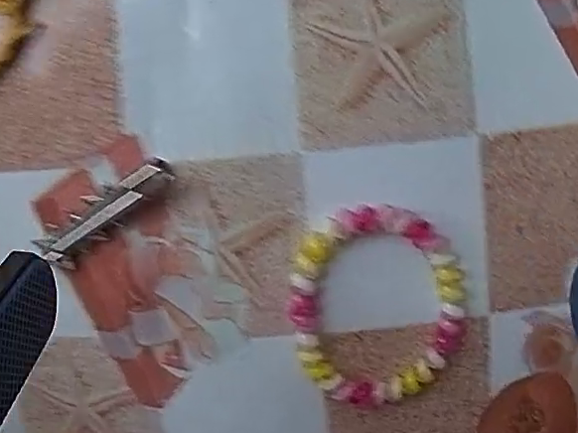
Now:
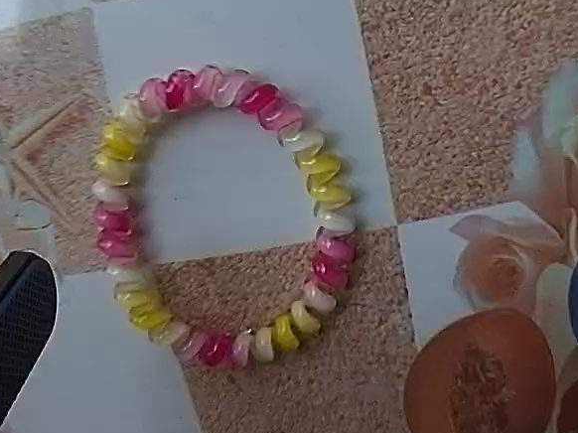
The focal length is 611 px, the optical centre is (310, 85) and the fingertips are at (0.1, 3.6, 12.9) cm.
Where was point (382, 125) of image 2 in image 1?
[488, 250]
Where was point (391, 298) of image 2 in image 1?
[478, 362]
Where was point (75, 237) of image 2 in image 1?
[263, 311]
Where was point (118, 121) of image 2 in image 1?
[318, 235]
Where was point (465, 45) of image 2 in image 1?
[544, 202]
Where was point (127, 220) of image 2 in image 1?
[312, 302]
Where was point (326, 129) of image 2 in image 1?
[456, 251]
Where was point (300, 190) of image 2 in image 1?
[431, 287]
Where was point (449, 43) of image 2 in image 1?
[535, 200]
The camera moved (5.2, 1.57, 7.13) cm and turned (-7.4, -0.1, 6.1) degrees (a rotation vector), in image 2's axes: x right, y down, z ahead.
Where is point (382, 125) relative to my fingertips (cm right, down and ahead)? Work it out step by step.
In image 1: (488, 250)
Lens distortion: too large to triangulate
Depth ≈ 14.2 cm
Right of the camera = (x − centre x) × depth ÷ focal length = (382 − 310) × 14.2 ÷ 611 = 1.7 cm
Down from the camera = (y − centre y) × depth ÷ focal length = (125 − 85) × 14.2 ÷ 611 = 0.9 cm
From the fingertips = (right, down, depth) − fingertips = (1.7, 0.9, 14.2) − (0.1, 3.6, 12.9) = (1.6, -2.7, 1.3) cm
Would closing now pinch that exact spot? no
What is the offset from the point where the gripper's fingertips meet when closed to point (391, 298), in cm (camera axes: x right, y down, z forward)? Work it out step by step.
In image 1: (478, 362)
Lens distortion: too large to triangulate
Depth ≈ 14.5 cm
Right of the camera ≈ 2.0 cm
Down from the camera ≈ 5.3 cm
From the fingertips = (right, down, depth) − fingertips = (2.0, 5.3, 14.5) − (0.1, 3.6, 12.9) = (1.9, 1.7, 1.6) cm
Would closing now pinch that exact spot? no
